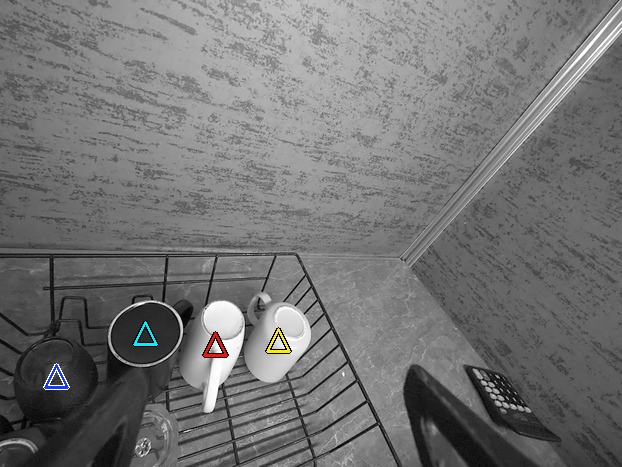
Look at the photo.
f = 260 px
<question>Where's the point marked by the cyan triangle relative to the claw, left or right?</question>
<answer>left</answer>
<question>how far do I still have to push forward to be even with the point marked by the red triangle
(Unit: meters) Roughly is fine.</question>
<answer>0.17 meters</answer>
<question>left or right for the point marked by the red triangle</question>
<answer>left</answer>
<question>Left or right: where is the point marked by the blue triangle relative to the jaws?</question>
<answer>left</answer>
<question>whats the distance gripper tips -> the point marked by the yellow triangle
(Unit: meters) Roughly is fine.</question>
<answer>0.29 meters</answer>
